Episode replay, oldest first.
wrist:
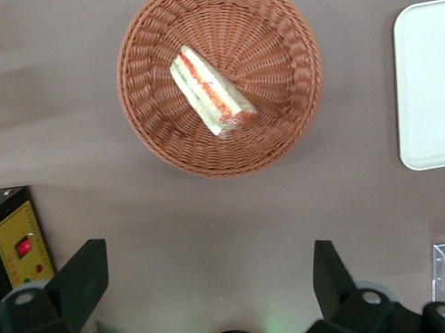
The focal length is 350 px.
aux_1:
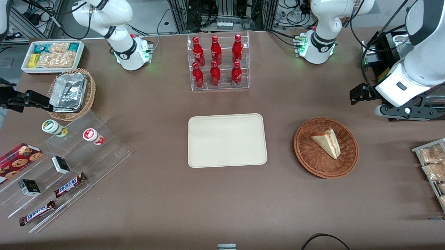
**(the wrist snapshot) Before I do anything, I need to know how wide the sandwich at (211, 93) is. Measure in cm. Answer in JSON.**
{"result_cm": 5.7}

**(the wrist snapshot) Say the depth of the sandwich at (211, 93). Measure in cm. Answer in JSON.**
{"result_cm": 46.4}

